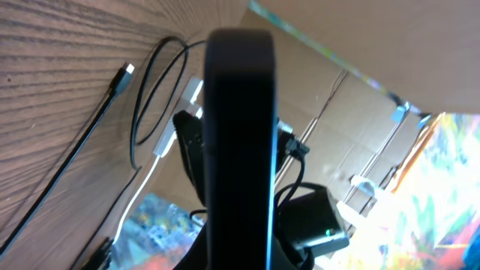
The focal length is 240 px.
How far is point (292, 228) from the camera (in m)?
0.276
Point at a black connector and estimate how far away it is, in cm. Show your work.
Location: (118, 85)
Opposite edges: (112, 94), (131, 65)
Size in pixels = sqrt((131 - 112)**2 + (94 - 65)**2) = 35 px
True size ~ 3.2 cm
Distance = focal length * true size / size in pixels = 240 * 3.2 / 35 = 21.9 cm
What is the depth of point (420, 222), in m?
1.080
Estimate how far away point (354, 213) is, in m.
1.062
